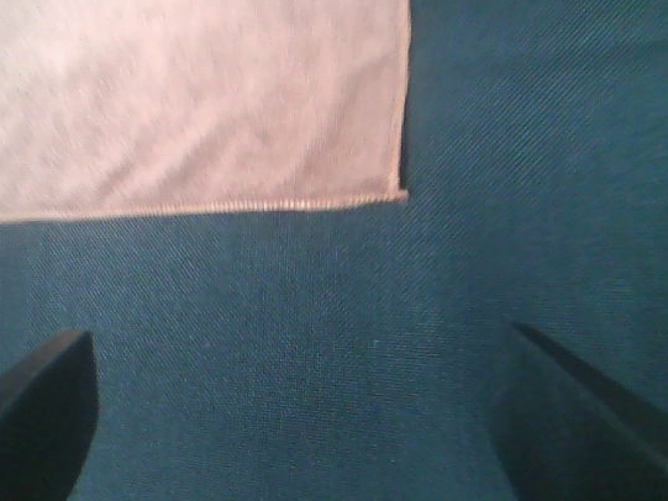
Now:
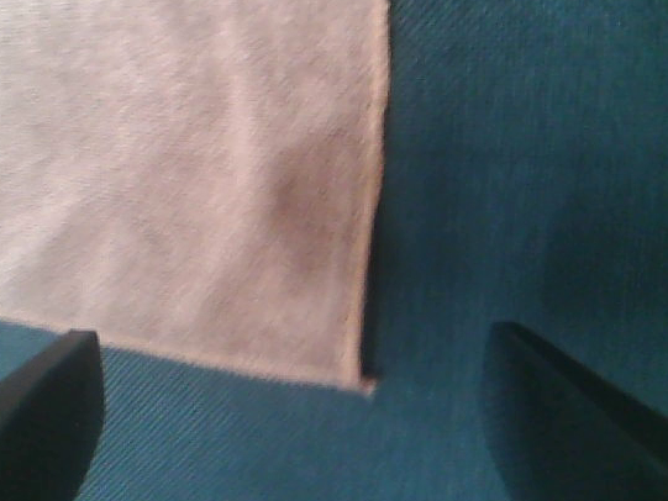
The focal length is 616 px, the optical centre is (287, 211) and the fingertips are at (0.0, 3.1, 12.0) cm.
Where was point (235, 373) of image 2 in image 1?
[317, 208]
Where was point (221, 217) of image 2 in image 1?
[311, 117]
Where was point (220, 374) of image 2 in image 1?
[306, 213]
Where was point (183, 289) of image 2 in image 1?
[283, 163]
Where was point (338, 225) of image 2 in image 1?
[384, 108]
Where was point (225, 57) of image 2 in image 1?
[317, 33]
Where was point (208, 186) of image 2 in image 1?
[303, 102]
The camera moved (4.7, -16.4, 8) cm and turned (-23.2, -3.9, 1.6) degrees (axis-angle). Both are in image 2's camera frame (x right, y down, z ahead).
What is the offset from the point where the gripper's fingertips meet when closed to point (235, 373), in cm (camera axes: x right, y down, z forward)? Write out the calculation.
Match in image 1: (317, 208)
Lens distortion: small
Corrected for the turn = (317, 208) rotated by (23.2, 3.9, -1.6) degrees = (361, -59)
Disparity in y = -59 - 373 = -432 px
Pixels from centre = -59 - 211 = -270 px
Depth = (focal length * move down - pixels from centre * move ahead) / disparity = (616 * (-16.4) - (-270) * 8) / (-432) = (-10102.4 - (-2160)) / (-432) = -7942.4 / (-432) = 18.4 cm
Right of the camera = (x - centre x) * depth / focal length = (235 - 287) * 18.4 / 616 = -1.6 cm
Down from the camera = (y - centre y) * depth / focal length = (373 - 211) * 18.4 / 616 = 4.8 cm
Offset = (right, down, depth) - fingertips = (-1.6, 4.8, 18.4) - (0.0, 3.1, 12.0) = (-1.6, 1.7, 6.4) cm
If I closed now, would that point be between the fingertips? no
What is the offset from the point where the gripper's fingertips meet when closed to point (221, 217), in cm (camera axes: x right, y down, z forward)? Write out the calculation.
Match in image 1: (311, 117)
Lens distortion: small
Corrected for the turn = (311, 117) rotated by (23.2, 3.9, -1.6) degrees = (354, -175)
Disparity in y = -175 - 217 = -392 px
Pixels from centre = -175 - 211 = -386 px
Depth = (focal length * move down - pixels from centre * move ahead) / disparity = (616 * (-16.4) - (-386) * 8) / (-392) = (-10102.4 - (-3088)) / (-392) = -7014.4 / (-392) = 17.9 cm
Right of the camera = (x - centre x) * depth / focal length = (221 - 287) * 17.9 / 616 = -1.9 cm
Down from the camera = (y - centre y) * depth / focal length = (217 - 211) * 17.9 / 616 = 0.2 cm
Offset = (right, down, depth) - fingertips = (-1.9, 0.2, 17.9) - (0.0, 3.1, 12.0) = (-1.9, -2.9, 5.9) cm
If I closed now, would that point be between the fingertips? no
